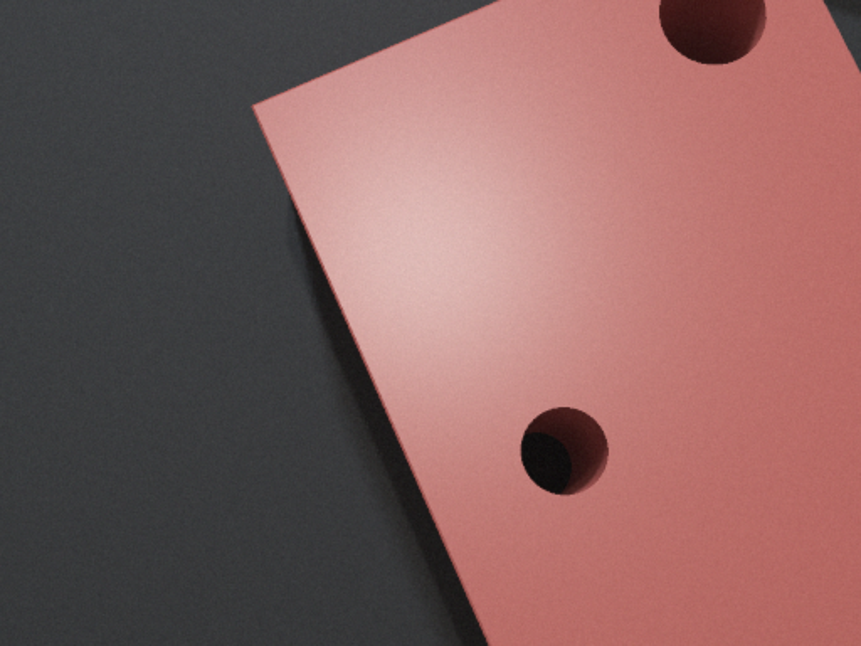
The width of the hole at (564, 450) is 0.019 m.
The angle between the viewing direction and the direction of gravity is 9 deg.
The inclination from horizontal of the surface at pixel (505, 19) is 0 deg.
